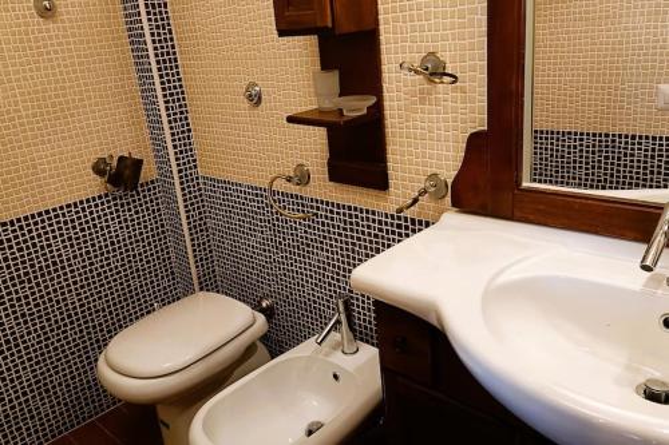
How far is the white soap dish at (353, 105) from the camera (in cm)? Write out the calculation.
Opposite edges: (335, 104), (377, 100)
True size ≈ 10.0 cm
Size in pixels = sqrt((377 - 335)^2 + (104 - 100)^2) = 42 px
Focal length ≈ 560 px
Distance = focal length * true size / size in pixels = 560 * 10.0 / 42 = 133.3 cm
